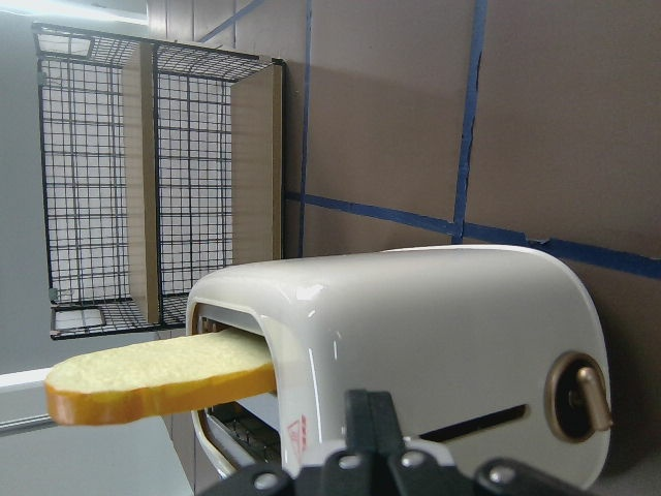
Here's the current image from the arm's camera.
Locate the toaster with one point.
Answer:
(413, 330)
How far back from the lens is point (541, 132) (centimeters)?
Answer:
27.0cm.
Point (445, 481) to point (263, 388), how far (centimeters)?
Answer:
12.3cm.
